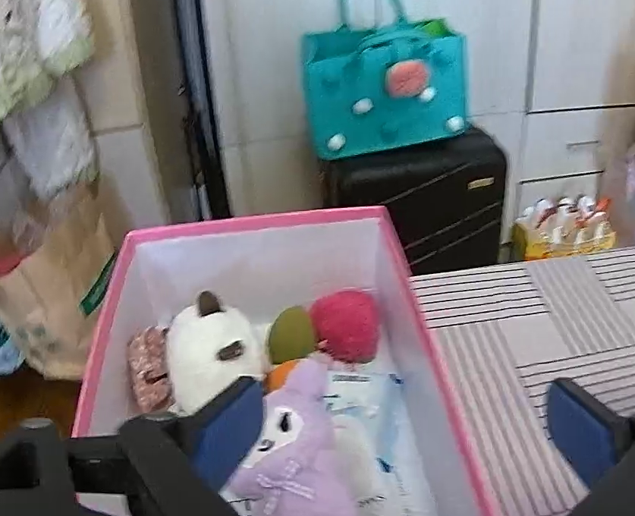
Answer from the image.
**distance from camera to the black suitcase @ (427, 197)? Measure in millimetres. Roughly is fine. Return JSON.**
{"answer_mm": 1040}

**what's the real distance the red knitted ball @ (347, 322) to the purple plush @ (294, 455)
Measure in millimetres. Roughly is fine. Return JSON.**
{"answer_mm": 151}

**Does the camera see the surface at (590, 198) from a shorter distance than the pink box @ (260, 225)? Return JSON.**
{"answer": false}

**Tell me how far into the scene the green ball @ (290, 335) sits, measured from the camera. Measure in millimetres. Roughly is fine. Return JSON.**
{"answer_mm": 432}

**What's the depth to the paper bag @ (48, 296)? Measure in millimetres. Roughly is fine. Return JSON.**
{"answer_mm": 1020}

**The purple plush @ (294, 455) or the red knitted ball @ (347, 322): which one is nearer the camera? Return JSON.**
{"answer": "purple plush"}

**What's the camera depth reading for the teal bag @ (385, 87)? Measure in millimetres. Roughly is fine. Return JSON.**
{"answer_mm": 955}

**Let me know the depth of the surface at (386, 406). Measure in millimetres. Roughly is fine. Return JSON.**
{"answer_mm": 396}

